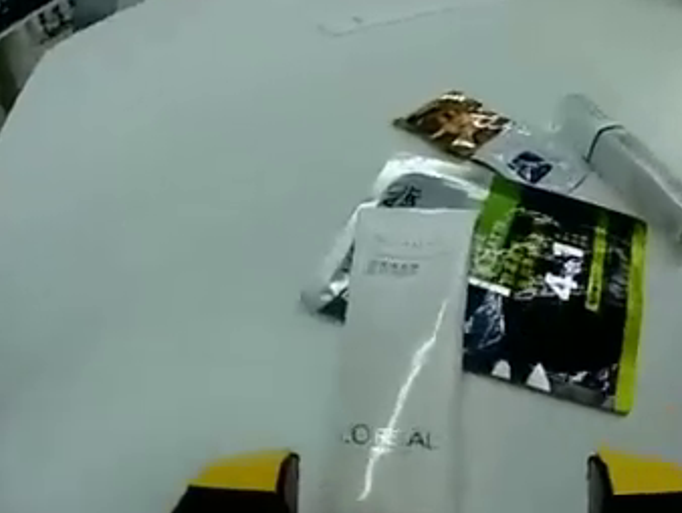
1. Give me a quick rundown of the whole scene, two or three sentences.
A white tabletop has a loose pile of packaging on its right side: a long white L'Oreal tube or packet, a green-and-black sachet, a silvery packet, a small gold-brown one with a clear part, and a white cylindrical item. The left side of the table is mostly empty. Two yellow-and-black gripper tips show at the bottom edge.
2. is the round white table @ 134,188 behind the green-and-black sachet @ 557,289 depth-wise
Yes
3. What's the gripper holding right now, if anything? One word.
Nothing
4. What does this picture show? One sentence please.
A wrist-camera view of a few shiny packets and white tube-like items piled on a white table, with yellow-and-black gripper tips at the bottom.
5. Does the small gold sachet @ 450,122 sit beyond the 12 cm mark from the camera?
Yes
